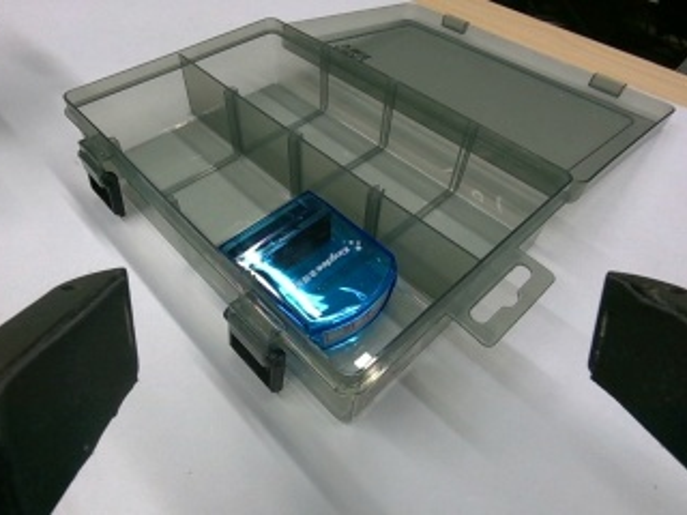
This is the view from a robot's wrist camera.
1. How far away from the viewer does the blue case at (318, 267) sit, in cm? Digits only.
17.8
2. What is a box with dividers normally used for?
It is used for storing and sorting small items in separate compartments.
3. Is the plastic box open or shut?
The plastic box is open.
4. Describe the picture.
A clear grey plastic organizer box sits on a white surface with a shiny blue object inside it, between two dark gripper fingers.
